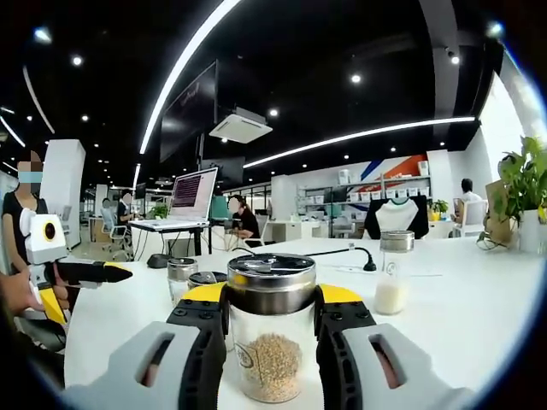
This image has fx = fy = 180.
farther of pixel (347, 67) and pixel (359, 90): pixel (359, 90)
pixel (418, 172) depth value (m): 3.60
how much farther pixel (312, 191) is than pixel (205, 293) (m): 5.79
sensor-to-pixel (261, 314) distance (m): 0.08
pixel (201, 304) depth (m): 0.07
